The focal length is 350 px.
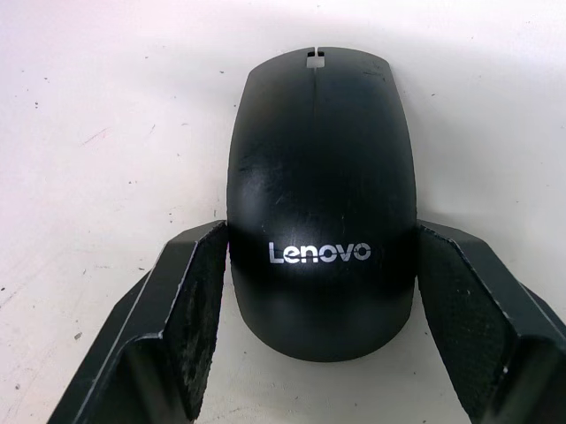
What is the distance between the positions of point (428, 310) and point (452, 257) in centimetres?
2.0

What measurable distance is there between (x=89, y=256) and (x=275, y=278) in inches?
2.90

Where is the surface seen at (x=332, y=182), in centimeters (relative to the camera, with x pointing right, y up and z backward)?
(1.3, 0.7, -9.3)

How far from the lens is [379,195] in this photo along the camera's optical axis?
0.304 ft

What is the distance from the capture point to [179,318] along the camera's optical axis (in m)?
0.062

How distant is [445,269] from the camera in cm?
7.8

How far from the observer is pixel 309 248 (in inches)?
3.46

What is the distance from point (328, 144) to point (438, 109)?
60 millimetres

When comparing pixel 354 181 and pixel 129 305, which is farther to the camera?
pixel 354 181

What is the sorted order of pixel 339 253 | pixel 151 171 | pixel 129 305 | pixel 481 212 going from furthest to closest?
pixel 151 171 > pixel 481 212 > pixel 339 253 > pixel 129 305

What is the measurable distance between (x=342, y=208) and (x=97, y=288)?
86mm

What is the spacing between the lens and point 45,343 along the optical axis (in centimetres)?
11.1

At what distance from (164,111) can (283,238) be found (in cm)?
9.1

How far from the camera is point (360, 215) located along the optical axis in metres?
0.090

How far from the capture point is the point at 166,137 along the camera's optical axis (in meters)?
0.142

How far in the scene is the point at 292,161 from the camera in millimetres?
97

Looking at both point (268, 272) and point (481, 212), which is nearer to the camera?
point (268, 272)

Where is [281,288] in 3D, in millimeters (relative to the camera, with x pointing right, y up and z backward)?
(0, -21, -89)

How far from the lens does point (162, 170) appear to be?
0.135 metres

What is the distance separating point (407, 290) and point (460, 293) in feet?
0.079

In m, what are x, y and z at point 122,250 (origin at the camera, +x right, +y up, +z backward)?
(-0.056, -0.015, -0.122)

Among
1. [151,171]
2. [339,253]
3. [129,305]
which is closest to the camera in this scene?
[129,305]

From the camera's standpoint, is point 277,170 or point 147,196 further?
point 147,196
